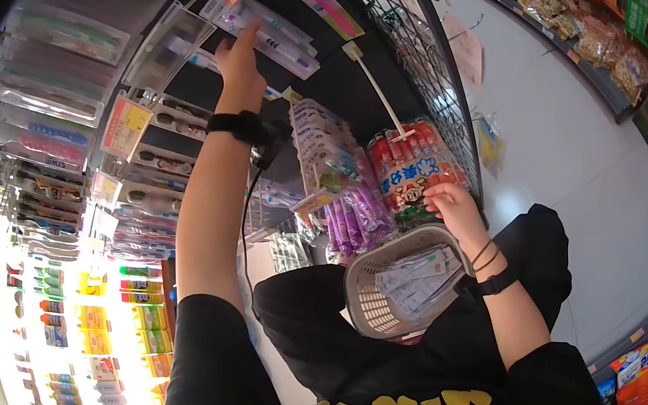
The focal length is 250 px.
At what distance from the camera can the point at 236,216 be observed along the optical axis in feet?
0.91

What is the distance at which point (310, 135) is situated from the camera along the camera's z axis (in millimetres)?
483

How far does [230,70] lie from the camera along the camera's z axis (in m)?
0.27

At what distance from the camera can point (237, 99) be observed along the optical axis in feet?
0.88

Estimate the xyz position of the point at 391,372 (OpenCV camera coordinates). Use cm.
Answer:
(11.7, 30.3, 36.5)

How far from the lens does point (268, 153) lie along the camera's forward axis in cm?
31.7

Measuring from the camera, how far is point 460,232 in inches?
12.58

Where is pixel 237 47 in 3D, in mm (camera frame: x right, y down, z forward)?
(-110, -193, 260)

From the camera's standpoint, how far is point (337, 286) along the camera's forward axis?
74.8 cm

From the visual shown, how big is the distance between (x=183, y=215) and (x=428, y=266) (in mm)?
677

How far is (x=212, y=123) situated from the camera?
0.899 feet

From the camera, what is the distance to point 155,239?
0.50m

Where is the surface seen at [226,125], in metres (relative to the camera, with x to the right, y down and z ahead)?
(-0.115, -0.091, 0.272)
